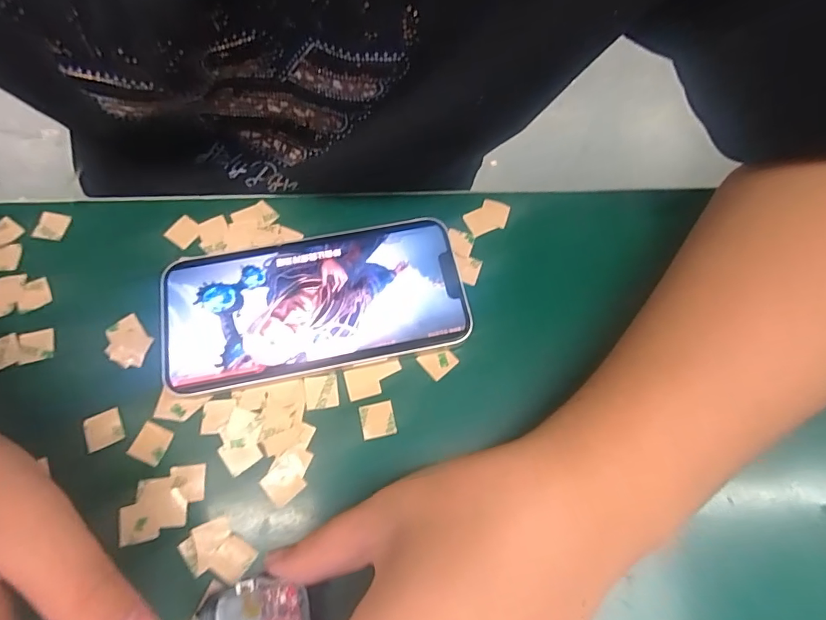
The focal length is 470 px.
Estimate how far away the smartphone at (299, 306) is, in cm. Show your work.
Edges: (163, 335), (460, 278)
True size across the view ≈ 15.0 cm
Size in pixels = √((460 − 163)² + (335 − 278)²) = 302 px
Distance from the camera = focal length × true size ÷ size in pixels = 470 × 15.0 ÷ 302 = 23.3 cm
